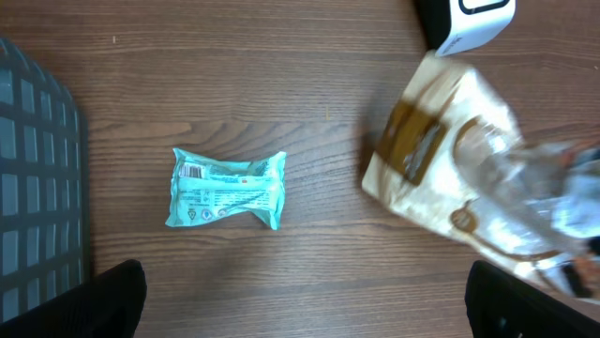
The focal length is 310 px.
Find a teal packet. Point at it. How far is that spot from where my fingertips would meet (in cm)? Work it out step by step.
Where the fingertips would meet: at (298, 277), depth ≈ 9.5 cm
Teal packet: at (225, 188), depth ≈ 32.0 cm
Ahead = object depth - fingertip depth = 32.0 - 9.5 = 22.5 cm
Right of the fingertips ≈ -7.9 cm
Down from the fingertips ≈ -1.5 cm
Total distance = √(ahead² + right² + down²) = √(22.5² + (-7.9)² + (-1.5)²) = 23.9 cm
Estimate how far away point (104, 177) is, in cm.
33.1
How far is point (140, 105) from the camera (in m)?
0.343
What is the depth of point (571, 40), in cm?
44.4
